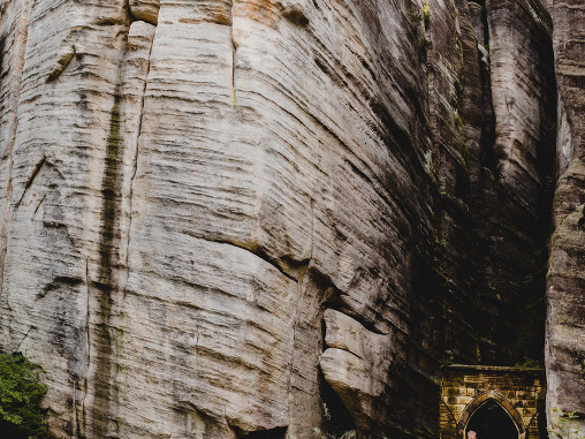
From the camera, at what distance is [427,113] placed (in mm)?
22086

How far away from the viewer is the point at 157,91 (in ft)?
46.6

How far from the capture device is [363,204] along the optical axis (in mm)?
16493

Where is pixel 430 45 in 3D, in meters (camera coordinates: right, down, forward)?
(4.54, -5.76, 23.20)

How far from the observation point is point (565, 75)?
20.6 m

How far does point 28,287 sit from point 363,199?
310 inches

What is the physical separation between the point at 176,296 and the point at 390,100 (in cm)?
897

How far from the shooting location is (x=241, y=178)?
43.2 ft

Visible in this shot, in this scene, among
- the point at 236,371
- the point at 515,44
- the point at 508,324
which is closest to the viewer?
the point at 236,371

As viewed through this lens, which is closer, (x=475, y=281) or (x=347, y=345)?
(x=347, y=345)

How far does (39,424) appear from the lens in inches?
517

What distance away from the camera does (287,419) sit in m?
13.0

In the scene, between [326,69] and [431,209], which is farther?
[431,209]

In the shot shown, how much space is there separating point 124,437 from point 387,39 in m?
12.6

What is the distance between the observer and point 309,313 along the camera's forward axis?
1430cm

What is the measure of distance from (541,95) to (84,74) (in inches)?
757

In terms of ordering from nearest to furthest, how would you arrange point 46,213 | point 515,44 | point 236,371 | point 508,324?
1. point 236,371
2. point 46,213
3. point 508,324
4. point 515,44

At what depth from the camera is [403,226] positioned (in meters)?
18.5

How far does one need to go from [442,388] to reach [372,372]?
16.3 ft

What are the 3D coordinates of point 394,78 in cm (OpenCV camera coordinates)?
(281, -389, 1934)

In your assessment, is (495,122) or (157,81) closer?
(157,81)

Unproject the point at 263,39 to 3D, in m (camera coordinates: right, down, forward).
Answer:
(-0.60, -3.66, 14.08)

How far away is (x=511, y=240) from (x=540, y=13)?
1153 cm
